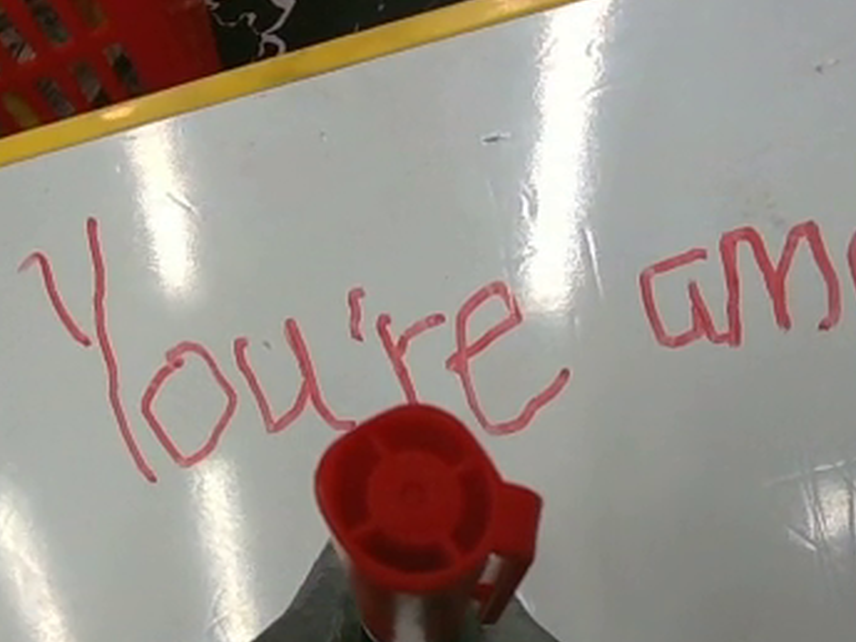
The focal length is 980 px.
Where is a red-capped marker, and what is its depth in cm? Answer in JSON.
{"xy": [434, 536], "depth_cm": 6.8}
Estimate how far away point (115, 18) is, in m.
0.35
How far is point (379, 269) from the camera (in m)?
0.21
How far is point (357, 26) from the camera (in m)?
0.50
